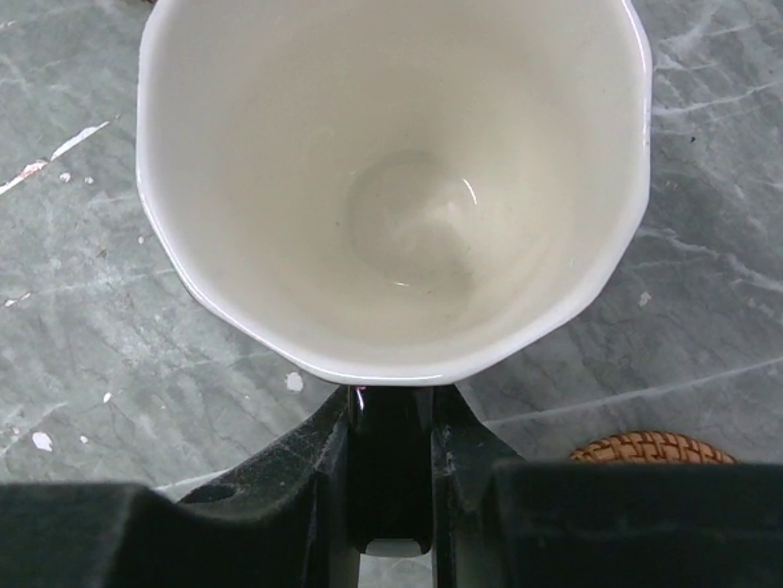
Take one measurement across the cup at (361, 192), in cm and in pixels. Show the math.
True span ≈ 8.4 cm
Opposite edges: (140, 192), (648, 192)
Span in the image = 648 - 140 = 508 px
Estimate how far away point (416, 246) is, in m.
0.164
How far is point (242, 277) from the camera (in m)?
0.104
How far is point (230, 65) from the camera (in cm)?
10.2
